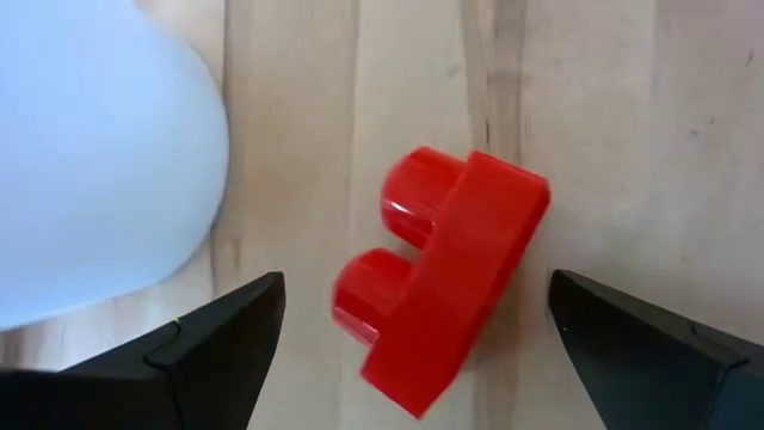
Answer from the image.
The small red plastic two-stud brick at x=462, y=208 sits 0.030 metres from the gripper's fingertips.
